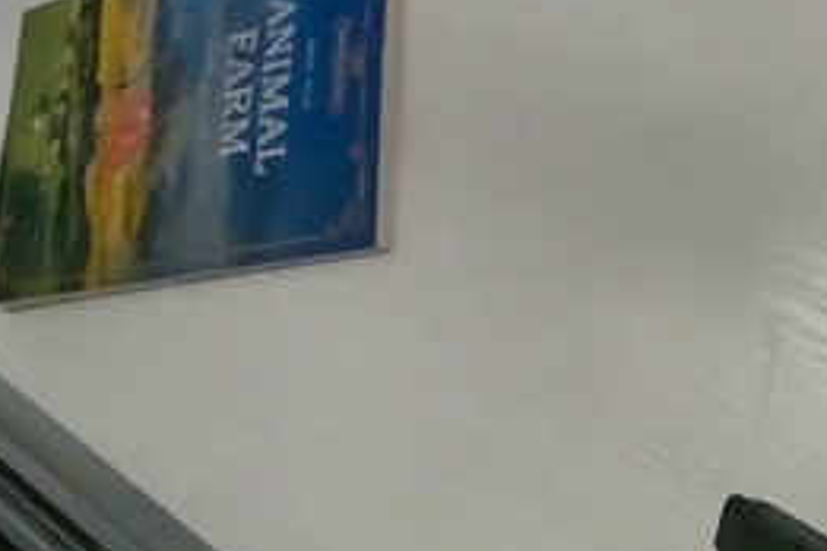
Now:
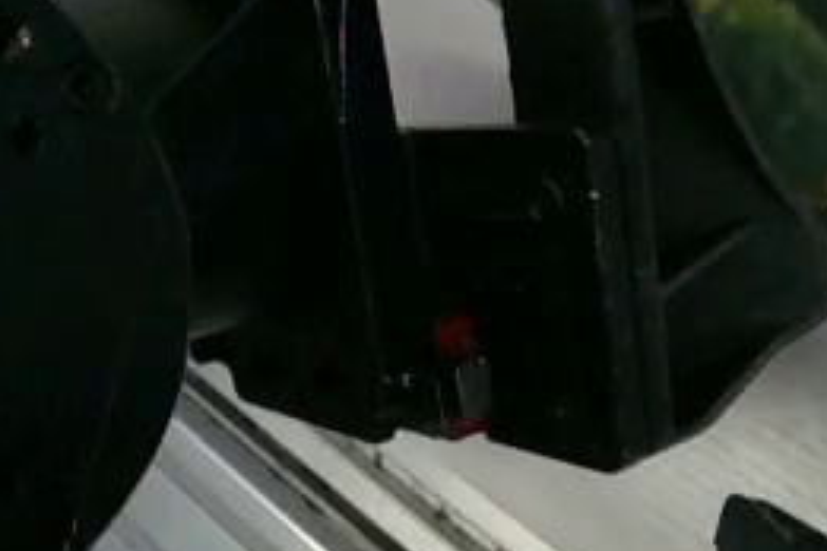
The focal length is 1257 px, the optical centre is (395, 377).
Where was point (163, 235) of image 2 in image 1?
moved
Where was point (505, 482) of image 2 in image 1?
out of view
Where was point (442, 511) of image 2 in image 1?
out of view
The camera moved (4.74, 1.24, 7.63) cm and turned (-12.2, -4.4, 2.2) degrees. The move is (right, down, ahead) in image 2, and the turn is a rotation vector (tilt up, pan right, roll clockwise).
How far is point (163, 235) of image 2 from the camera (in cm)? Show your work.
Same point in image 1: it moved, so can't triangulate
Estimated depth ≈ 10.4 cm
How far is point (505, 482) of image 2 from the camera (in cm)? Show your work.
Same point in image 1: out of view, so can't triangulate
Estimated depth ≈ 30.3 cm
